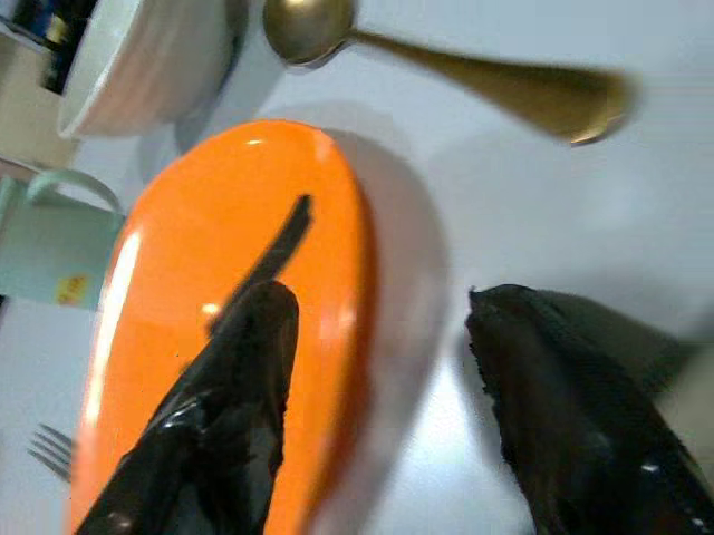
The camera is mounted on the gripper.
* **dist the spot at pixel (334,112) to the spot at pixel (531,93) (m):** 0.09
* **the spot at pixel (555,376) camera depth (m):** 0.07
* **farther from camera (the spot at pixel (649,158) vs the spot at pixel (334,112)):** spot at pixel (334,112)
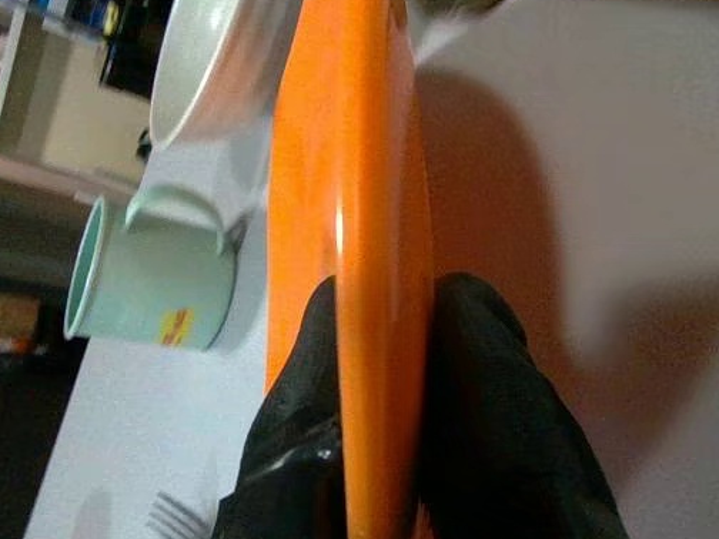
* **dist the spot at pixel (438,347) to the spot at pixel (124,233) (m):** 0.27
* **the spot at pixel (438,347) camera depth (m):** 0.07
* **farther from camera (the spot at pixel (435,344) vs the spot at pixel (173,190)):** spot at pixel (173,190)
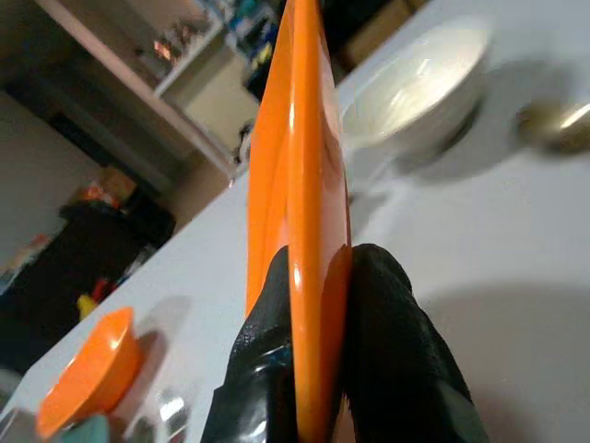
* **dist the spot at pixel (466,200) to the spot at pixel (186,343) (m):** 0.36
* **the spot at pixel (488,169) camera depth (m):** 0.28
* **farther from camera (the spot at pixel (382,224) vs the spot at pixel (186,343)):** spot at pixel (186,343)
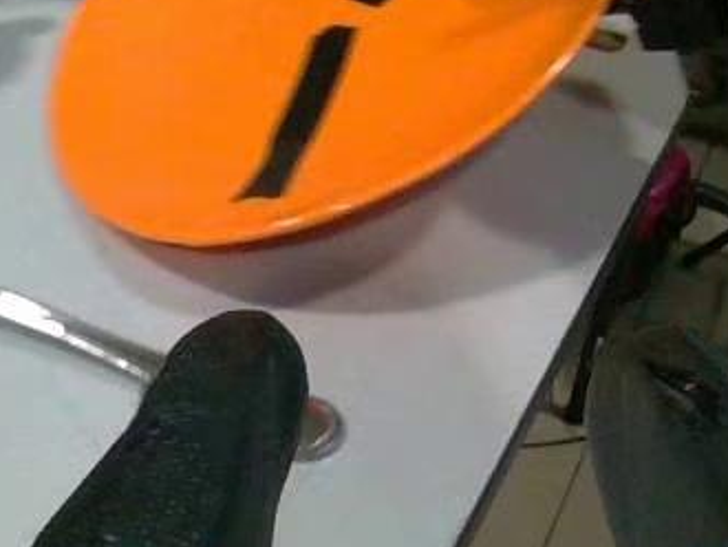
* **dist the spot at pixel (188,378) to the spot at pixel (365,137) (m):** 0.22
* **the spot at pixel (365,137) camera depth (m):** 0.29
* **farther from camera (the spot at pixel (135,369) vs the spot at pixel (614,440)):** spot at pixel (135,369)
